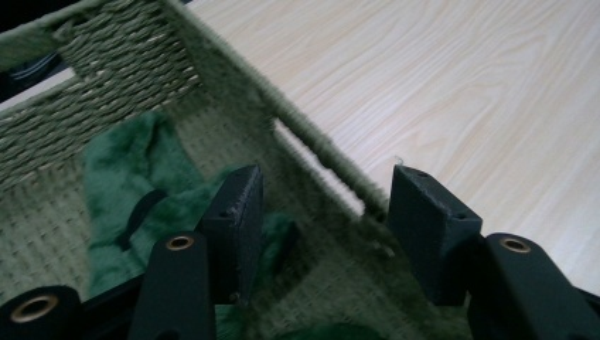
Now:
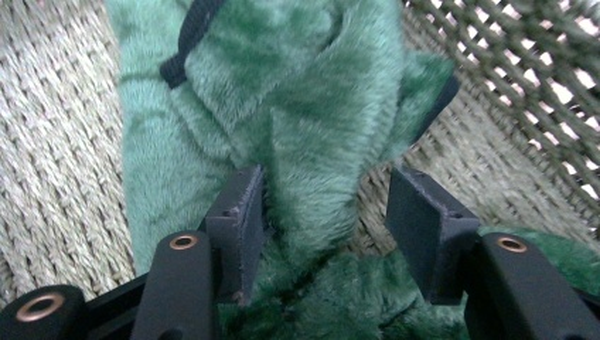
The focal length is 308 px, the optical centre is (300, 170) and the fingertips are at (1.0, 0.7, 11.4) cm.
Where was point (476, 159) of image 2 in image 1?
[330, 274]
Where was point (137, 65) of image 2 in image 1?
[102, 236]
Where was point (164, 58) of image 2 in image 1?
[120, 229]
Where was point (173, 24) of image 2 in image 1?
[127, 205]
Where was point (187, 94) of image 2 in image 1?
[132, 255]
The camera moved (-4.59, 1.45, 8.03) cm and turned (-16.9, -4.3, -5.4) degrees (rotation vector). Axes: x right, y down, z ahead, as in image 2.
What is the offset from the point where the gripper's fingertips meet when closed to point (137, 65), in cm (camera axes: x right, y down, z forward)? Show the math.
In image 1: (102, 236)
Lens distortion: small
With the camera's turn undone = (102, 236) rotated by (16.9, 4.3, 5.4) degrees = (134, 127)
Disparity in y = 127 - 65 = 62 px
Pixels from centre = 127 - 170 = -43 px
Depth = (focal length * move down - pixels from centre * move ahead) / disparity = (308 * 1.45 - (-43) * 8.03) / 62 = (446.6 - (-345.29)) / 62 = 791.89 / 62 = 12.8 cm
Right of the camera = (x - centre x) * depth / focal length = (137 - 300) * 12.8 / 308 = -6.8 cm
Down from the camera = (y - centre y) * depth / focal length = (65 - 170) * 12.8 / 308 = -4.4 cm
From the fingertips = (right, down, depth) - fingertips = (-6.8, -4.4, 12.8) - (1.0, 0.7, 11.4) = (-7.8, -5.1, 1.4) cm
Between the fingers? no
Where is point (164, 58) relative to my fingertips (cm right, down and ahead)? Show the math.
In image 1: (120, 229)
Lens distortion: small
With the camera's turn undone = (120, 229) rotated by (16.9, 4.3, 5.4) degrees = (150, 122)
Disparity in y = 122 - 58 = 64 px
Pixels from centre = 122 - 170 = -48 px
Depth = (focal length * move down - pixels from centre * move ahead) / disparity = (308 * 1.45 - (-48) * 8.03) / 64 = (446.6 - (-385.44)) / 64 = 832.04 / 64 = 13.0 cm
Right of the camera = (x - centre x) * depth / focal length = (164 - 300) * 13.0 / 308 = -5.7 cm
Down from the camera = (y - centre y) * depth / focal length = (58 - 170) * 13.0 / 308 = -4.7 cm
From the fingertips = (right, down, depth) - fingertips = (-5.7, -4.7, 13.0) - (1.0, 0.7, 11.4) = (-6.7, -5.4, 1.6) cm
Between the fingers? no
